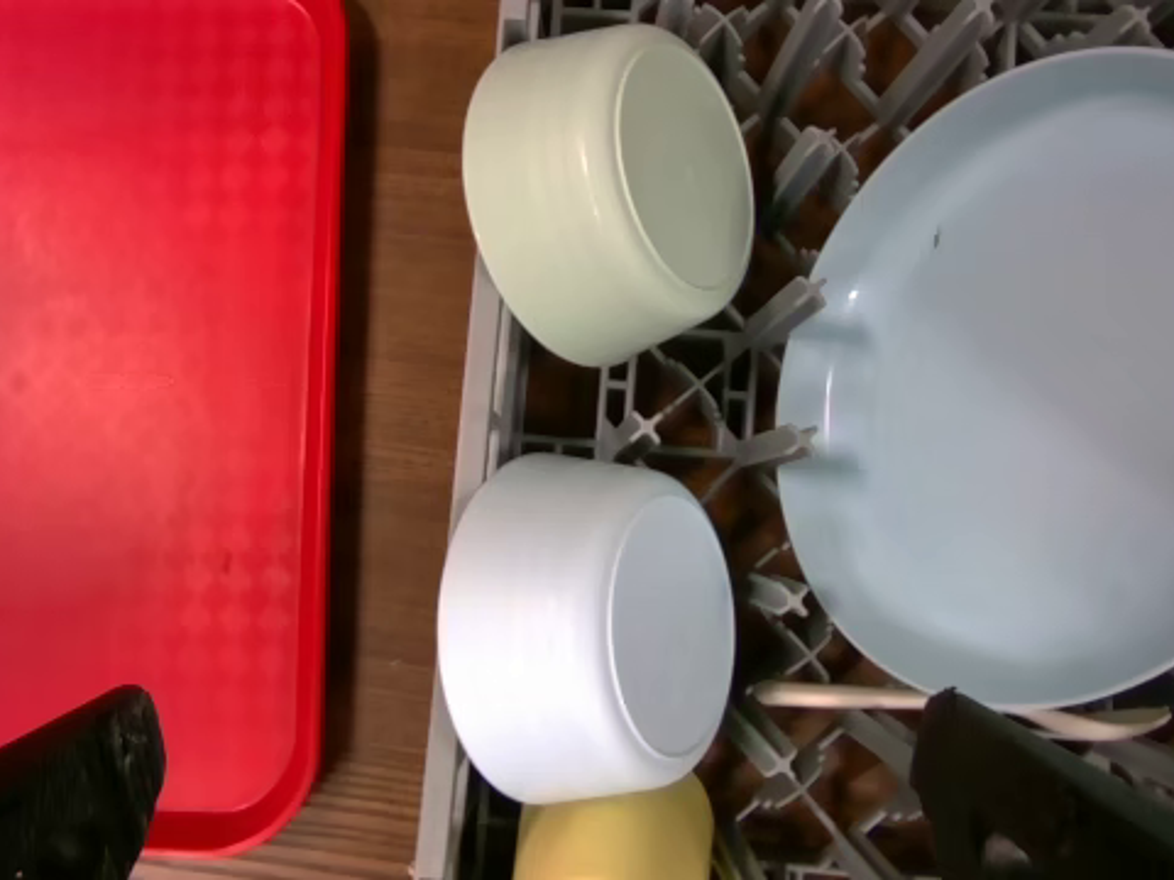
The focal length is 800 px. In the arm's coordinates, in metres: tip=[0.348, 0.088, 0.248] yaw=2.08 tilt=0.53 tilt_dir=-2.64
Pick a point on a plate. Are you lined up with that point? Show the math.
Plate: at (1057, 367)
Going straight down, the gripper lands at: (536, 607)
Offset right in the image ≈ 0.155 m
Offset up in the image ≈ 0.070 m
Image right, in the arm's axes = (cos(yaw), sin(yaw)) = (cos(2.08), sin(2.08)) = (-0.487, 0.873)
Image up, in the arm's axes = (-sin(yaw), cos(yaw)) = (-0.873, -0.487)
Move = offset right × image right + offset up × image up = 0.155 × (-0.487, 0.873) + 0.070 × (-0.873, -0.487) = (-0.137, 0.101) m
New position = tip + move = (0.348, 0.088) + (-0.137, 0.101) = (0.211, 0.189) m
Length of the move = √((-0.137)² + 0.101²) = 0.170 m
Lined up (within 0.02 m)? 0.170 ≥ 0.02, so no
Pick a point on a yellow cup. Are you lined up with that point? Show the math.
Yellow cup: at (605, 839)
Going straight down, the gripper lands at: (536, 607)
Offset right in the image ≈ 0.022 m
Offset up in the image ≈ -0.080 m
Image right, in the arm's axes = (cos(yaw), sin(yaw)) = (cos(2.08), sin(2.08)) = (-0.487, 0.873)
Image up, in the arm's axes = (-sin(yaw), cos(yaw)) = (-0.873, -0.487)
Move = offset right × image right + offset up × image up = 0.022 × (-0.487, 0.873) + (-0.080) × (-0.873, -0.487) = (0.059, 0.058) m
New position = tip + move = (0.348, 0.088) + (0.059, 0.058) = (0.407, 0.146) m
Length of the move = √(0.059² + 0.058²) = 0.083 m
Lined up (within 0.02 m)? 0.083 ≥ 0.02, so no
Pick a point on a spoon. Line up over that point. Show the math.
Spoon: at (867, 700)
Going straight down, the gripper lands at: (536, 607)
Offset right in the image ≈ 0.130 m
Offset up in the image ≈ -0.046 m
Image right, in the arm's axes = (cos(yaw), sin(yaw)) = (cos(2.08), sin(2.08)) = (-0.487, 0.873)
Image up, in the arm's axes = (-sin(yaw), cos(yaw)) = (-0.873, -0.487)
Move = offset right × image right + offset up × image up = 0.130 × (-0.487, 0.873) + (-0.046) × (-0.873, -0.487) = (-0.023, 0.136) m
New position = tip + move = (0.348, 0.088) + (-0.023, 0.136) = (0.325, 0.224) m
Length of the move = √((-0.023)² + 0.136²) = 0.138 m
Lined up before the move (within 0.02 m)? 0.138 ≥ 0.02, so no
